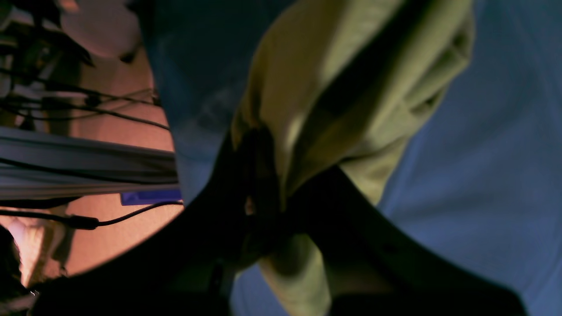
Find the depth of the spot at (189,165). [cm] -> approx. 30.8 centimeters
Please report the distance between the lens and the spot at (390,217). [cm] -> approx. 23.4 centimeters
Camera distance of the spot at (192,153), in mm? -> approx. 307 millimeters
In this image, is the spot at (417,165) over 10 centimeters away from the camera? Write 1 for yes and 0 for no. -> 1
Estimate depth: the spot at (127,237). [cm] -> approx. 118.8 centimeters
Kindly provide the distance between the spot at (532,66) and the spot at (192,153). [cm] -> approx. 36.1 centimeters
